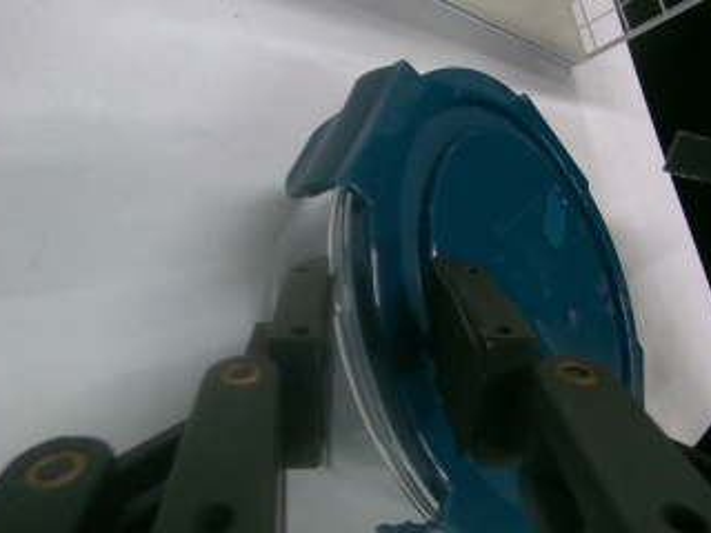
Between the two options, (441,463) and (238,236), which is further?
(238,236)

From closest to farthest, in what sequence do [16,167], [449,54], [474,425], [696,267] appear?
[474,425] → [16,167] → [449,54] → [696,267]

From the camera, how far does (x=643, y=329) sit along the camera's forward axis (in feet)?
1.297

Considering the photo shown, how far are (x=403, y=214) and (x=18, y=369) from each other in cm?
9.9

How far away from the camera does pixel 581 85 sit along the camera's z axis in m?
0.430

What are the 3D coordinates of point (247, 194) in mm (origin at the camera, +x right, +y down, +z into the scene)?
(-38, -25, 169)

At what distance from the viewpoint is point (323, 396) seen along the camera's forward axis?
0.253 feet

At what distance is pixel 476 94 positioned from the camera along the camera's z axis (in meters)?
0.152

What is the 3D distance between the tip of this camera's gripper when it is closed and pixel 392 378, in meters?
0.027

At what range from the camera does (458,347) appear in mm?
84

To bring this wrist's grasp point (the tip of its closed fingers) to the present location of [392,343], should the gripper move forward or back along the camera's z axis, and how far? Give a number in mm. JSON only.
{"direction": "back", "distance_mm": 21}

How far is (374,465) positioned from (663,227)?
1.676 feet

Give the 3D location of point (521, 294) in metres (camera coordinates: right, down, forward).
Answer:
(0.048, 0.008, 0.142)

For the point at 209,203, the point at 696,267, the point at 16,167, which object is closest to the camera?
the point at 16,167

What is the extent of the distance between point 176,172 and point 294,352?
101 mm

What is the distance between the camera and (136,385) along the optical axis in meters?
0.130

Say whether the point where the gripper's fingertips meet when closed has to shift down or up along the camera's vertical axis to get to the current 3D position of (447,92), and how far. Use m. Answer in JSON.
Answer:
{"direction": "up", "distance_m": 0.056}

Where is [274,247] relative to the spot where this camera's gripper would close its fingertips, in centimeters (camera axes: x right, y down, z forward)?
(-3.4, -1.4, 5.8)

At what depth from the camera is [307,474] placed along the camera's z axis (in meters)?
0.157

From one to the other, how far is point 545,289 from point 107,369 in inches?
5.20

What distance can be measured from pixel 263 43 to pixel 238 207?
7.4 cm

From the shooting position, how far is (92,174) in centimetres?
13.4

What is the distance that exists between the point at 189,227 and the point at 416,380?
0.093 m

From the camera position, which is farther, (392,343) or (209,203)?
(209,203)

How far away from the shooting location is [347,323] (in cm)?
9.2

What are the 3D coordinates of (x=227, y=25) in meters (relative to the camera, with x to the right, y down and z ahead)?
(-0.049, -0.092, 0.181)

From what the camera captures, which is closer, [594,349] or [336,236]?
[336,236]
